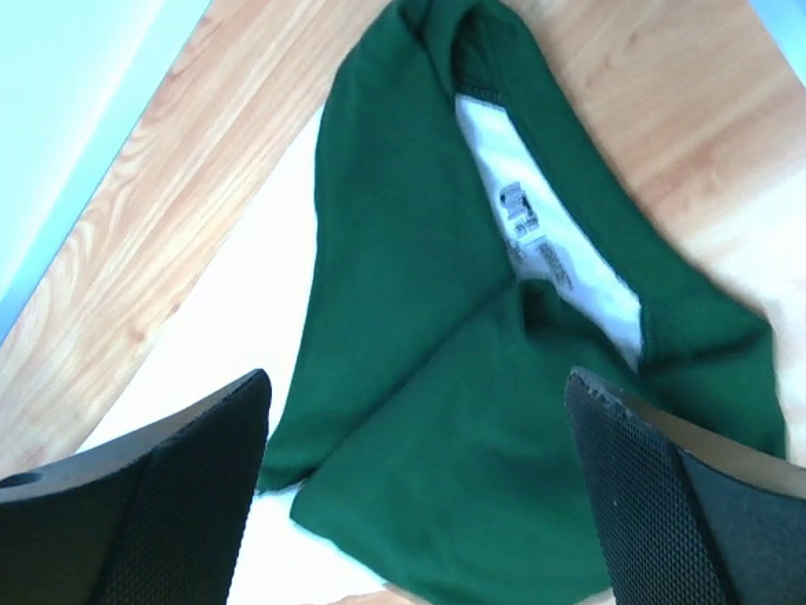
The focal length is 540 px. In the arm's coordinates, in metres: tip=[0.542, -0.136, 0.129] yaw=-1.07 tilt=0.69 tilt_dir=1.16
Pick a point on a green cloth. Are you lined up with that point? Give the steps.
Green cloth: pixel (424, 433)
Spot straight below the gripper: (515, 292)
Error right in the picture ≈ -0.041 m
Error up in the picture ≈ -0.077 m
Picture right, in the arm's axes = (cos(yaw), sin(yaw)) = (cos(-1.07), sin(-1.07)) = (0.480, -0.877)
Picture up, in the arm's axes = (-sin(yaw), cos(yaw)) = (0.877, 0.480)
Move = error right × picture right + error up × picture up = -0.041 × (0.480, -0.877) + (-0.077) × (0.877, 0.480) = (-0.087, -0.001) m
Goal = tip + move = (0.542, -0.136) + (-0.087, -0.001) = (0.455, -0.137) m
Distance to move = √((-0.087)² + (-0.001)²) = 0.087 m
Lined up (within 0.02 m)? 0.087 ≥ 0.02, so no
